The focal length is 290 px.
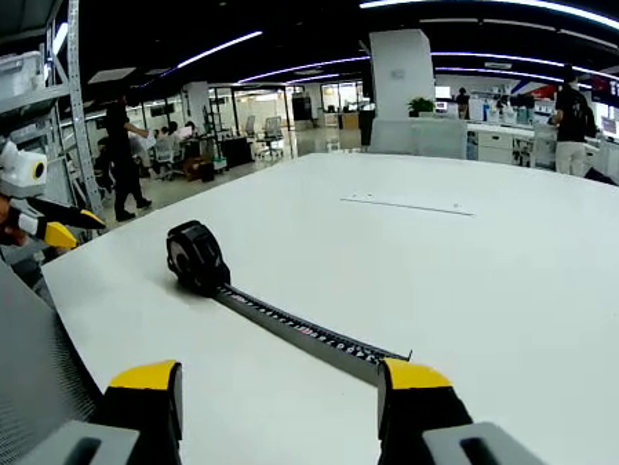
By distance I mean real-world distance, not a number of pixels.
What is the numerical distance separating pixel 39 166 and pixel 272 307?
390mm

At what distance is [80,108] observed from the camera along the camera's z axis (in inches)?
30.26

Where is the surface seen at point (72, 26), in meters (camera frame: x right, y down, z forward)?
(-0.877, -0.791, 0.615)

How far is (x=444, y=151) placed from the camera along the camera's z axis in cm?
105.4

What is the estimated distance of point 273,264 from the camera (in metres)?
0.408

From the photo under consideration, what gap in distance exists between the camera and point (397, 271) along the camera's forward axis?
36.5 centimetres

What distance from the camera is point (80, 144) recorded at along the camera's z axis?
0.812 metres

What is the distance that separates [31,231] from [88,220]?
0.107 metres

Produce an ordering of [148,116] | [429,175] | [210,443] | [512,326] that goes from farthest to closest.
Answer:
[148,116]
[429,175]
[512,326]
[210,443]

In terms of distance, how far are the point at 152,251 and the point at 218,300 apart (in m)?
0.234

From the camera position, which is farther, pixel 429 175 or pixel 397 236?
pixel 429 175

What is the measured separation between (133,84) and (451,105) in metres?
6.109

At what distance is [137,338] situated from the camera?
0.882ft

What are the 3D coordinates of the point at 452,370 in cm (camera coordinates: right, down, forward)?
(12.5, 11.7, 20.9)

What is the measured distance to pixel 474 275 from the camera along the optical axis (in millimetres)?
332

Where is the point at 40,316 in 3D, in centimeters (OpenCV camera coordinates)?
(-35.8, 11.8, 25.6)

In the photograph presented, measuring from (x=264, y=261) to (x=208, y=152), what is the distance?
15.240 feet

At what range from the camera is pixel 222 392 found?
21.1 centimetres

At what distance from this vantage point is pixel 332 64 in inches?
192.90

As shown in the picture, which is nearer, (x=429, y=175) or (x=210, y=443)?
(x=210, y=443)

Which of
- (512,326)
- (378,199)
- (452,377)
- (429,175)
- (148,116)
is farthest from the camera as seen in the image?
(148,116)

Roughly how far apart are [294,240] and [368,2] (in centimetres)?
422.4

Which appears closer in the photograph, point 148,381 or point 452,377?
point 148,381
